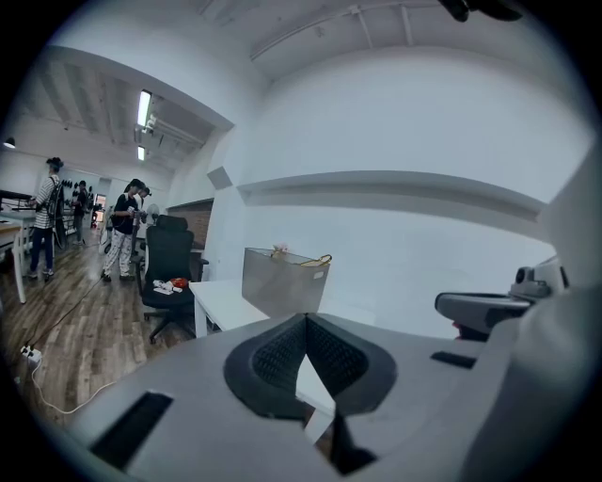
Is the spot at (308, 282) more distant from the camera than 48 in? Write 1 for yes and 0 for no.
0

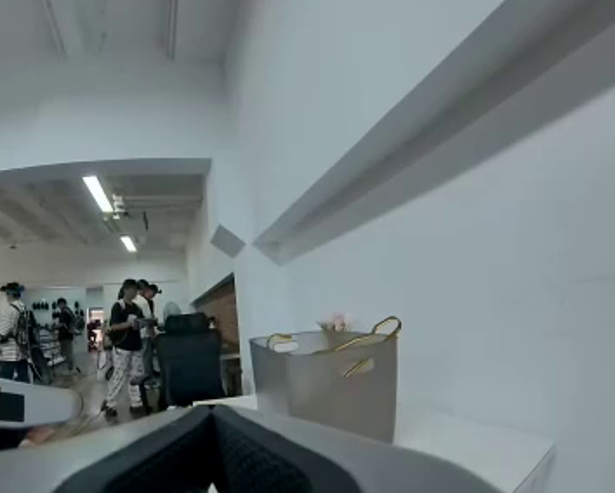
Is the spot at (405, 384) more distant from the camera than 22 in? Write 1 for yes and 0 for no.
1

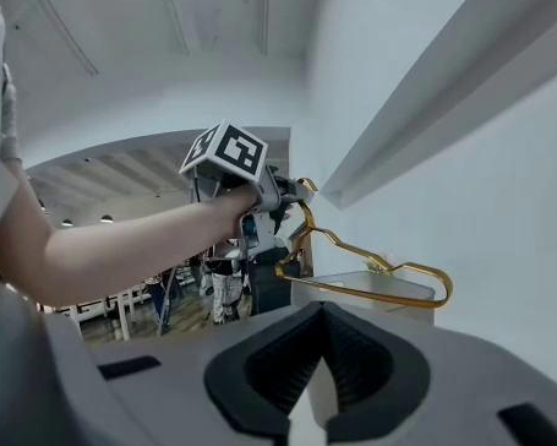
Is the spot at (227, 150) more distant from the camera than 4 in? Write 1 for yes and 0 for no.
1

